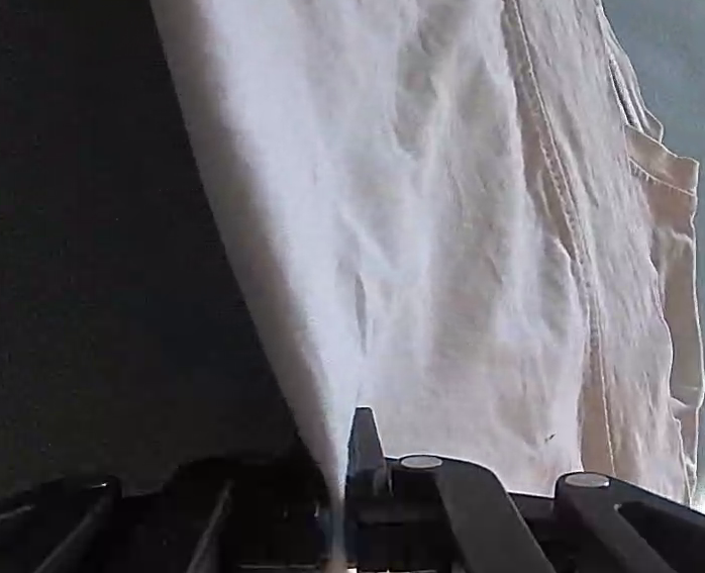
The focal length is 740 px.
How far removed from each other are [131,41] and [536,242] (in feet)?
0.435

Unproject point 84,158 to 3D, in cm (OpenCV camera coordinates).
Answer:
(-5.5, -2.6, 14.3)

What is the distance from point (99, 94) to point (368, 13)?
0.245ft

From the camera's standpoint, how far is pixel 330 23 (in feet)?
0.566

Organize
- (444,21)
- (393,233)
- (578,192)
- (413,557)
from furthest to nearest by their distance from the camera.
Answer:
(578,192), (444,21), (393,233), (413,557)

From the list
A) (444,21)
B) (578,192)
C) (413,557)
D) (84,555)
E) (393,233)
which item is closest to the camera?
(84,555)

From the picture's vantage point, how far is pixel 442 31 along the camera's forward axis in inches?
8.05

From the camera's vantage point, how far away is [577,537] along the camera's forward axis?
0.082m

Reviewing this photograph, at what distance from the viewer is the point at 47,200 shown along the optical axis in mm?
140

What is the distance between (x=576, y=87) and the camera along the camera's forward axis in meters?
0.252

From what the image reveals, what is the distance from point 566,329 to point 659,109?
19.2cm

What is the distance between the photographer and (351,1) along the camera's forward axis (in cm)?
18.0

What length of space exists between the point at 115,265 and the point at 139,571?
87mm

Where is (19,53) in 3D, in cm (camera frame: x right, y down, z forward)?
(-7.3, -5.0, 14.5)

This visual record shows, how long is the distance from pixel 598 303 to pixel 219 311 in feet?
0.477

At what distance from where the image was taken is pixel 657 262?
316 millimetres

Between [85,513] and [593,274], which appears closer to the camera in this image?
[85,513]

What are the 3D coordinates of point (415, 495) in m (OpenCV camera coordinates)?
(0.009, 0.029, 0.100)

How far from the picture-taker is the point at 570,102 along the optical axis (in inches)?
9.76

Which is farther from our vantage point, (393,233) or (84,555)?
(393,233)

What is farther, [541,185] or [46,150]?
[541,185]

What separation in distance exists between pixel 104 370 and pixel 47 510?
2.64 inches

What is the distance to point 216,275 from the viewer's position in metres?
0.156
